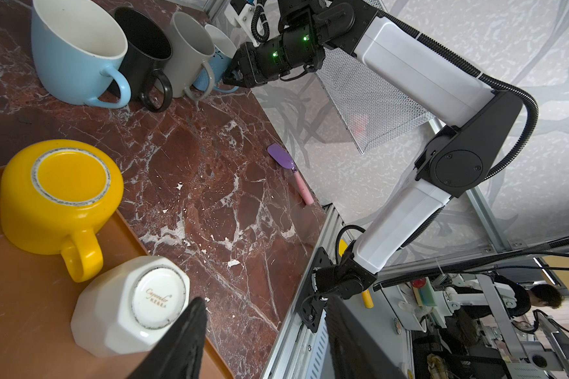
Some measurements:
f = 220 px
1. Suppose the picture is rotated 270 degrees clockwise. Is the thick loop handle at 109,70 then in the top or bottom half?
bottom
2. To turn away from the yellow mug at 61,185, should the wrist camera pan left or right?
right
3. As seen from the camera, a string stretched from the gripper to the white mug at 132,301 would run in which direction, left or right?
left
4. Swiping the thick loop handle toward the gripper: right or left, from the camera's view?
right
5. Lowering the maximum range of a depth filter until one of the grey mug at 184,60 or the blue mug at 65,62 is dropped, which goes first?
the grey mug
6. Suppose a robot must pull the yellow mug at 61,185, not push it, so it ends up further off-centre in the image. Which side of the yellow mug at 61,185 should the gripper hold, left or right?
left
